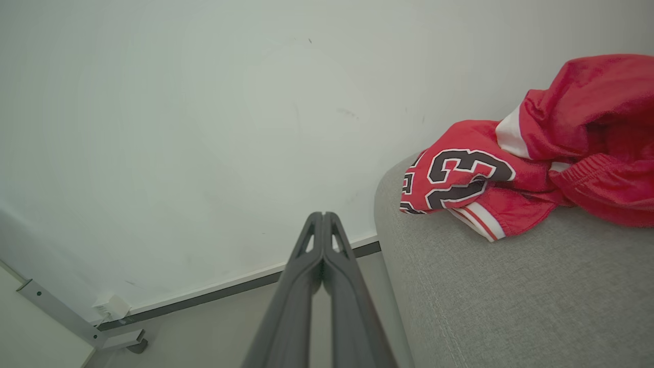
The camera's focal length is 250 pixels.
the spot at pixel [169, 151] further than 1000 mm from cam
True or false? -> False
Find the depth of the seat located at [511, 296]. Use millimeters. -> 200 mm
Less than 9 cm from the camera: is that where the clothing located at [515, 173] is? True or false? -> False
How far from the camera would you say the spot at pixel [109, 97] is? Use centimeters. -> 56.0 cm
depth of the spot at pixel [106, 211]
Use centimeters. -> 71.9 cm
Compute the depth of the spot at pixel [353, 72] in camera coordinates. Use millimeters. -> 532 mm
